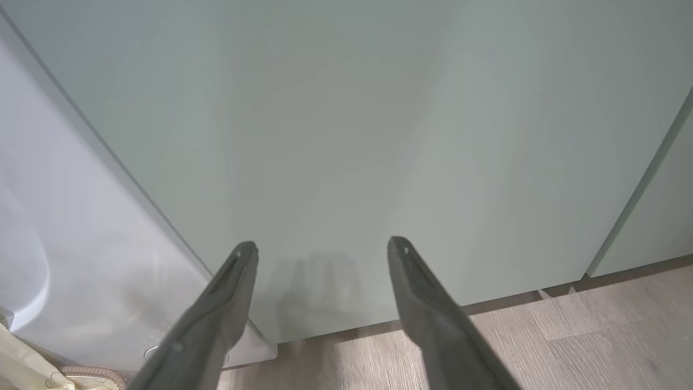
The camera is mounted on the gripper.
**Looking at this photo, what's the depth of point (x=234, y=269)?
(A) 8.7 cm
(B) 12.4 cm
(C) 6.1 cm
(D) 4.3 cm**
A

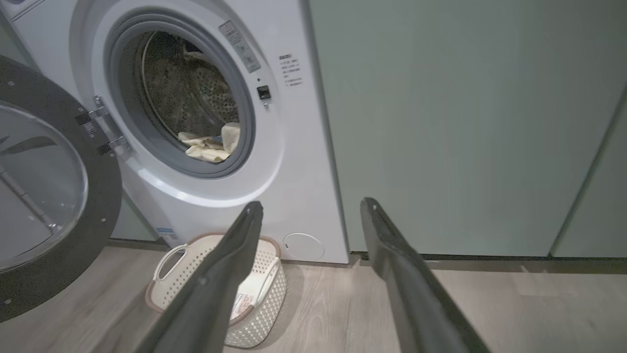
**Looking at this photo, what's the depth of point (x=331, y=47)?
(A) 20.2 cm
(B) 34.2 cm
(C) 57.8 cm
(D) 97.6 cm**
B

